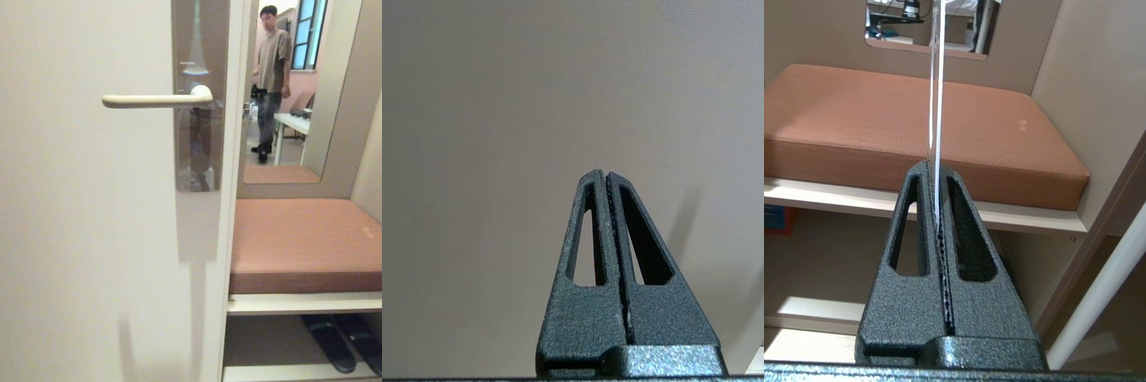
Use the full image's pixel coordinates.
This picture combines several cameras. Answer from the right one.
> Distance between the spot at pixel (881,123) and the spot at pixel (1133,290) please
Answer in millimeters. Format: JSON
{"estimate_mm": 993}
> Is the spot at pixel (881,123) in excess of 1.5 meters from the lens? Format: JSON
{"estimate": false}
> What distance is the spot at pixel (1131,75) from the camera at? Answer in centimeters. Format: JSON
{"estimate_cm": 61.5}
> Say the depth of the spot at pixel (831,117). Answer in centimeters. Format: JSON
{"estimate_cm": 66.1}
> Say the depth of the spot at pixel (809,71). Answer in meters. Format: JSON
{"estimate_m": 0.854}
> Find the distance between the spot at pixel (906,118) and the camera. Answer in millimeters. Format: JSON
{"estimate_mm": 724}
